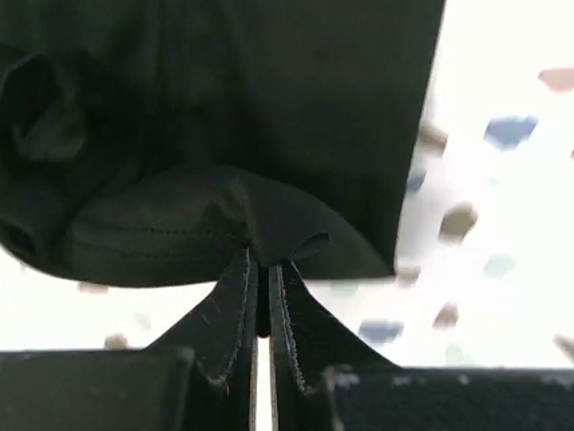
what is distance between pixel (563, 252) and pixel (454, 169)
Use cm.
about 5.3cm
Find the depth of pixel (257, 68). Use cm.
about 21.6cm
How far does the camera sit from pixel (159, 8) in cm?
about 22.0cm
